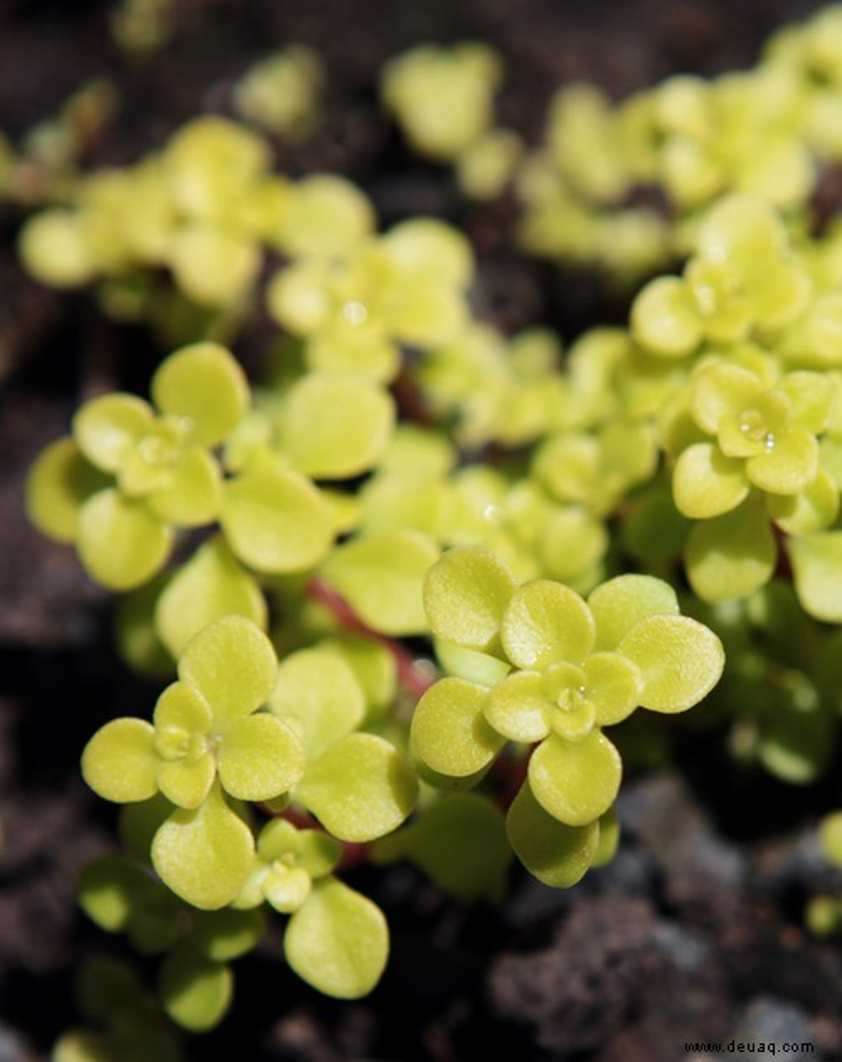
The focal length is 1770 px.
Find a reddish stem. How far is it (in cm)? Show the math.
Position in the image: (356, 625)
Edge pixels: (312, 581), (428, 687)
Size in the image = √((428 − 312)² + (687 − 581)²) = 157 px
True size ≈ 1.4 cm
Depth = focal length × true size / size in the image = 1770 × 1.4 / 157 = 15.8 cm
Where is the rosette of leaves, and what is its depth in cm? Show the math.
Position in the image: (551, 692)
Edge pixels: (517, 854), (602, 584)
Size in the image = √((602 − 517)² + (854 − 584)²) = 283 px
True size ≈ 2.1 cm
Depth = focal length × true size / size in the image = 1770 × 2.1 / 283 = 13.1 cm
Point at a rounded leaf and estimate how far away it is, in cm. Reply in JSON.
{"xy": [337, 941], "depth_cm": 13.6}
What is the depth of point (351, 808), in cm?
13.5
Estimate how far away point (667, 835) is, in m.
0.167
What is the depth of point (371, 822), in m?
0.134
